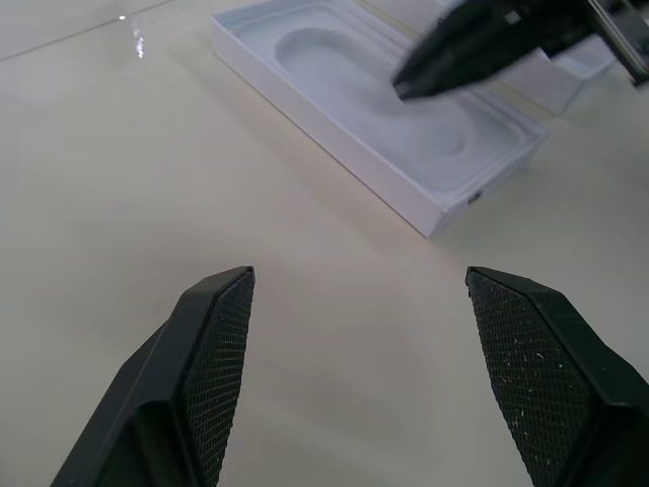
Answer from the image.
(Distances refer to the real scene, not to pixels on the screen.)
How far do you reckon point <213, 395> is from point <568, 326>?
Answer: 6.2 cm
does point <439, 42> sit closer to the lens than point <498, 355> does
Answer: no
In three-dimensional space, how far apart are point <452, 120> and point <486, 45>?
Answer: 6.3 cm
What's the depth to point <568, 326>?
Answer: 6.8 cm
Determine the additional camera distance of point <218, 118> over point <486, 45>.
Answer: 5.0 cm
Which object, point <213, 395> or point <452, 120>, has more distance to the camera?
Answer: point <452, 120>
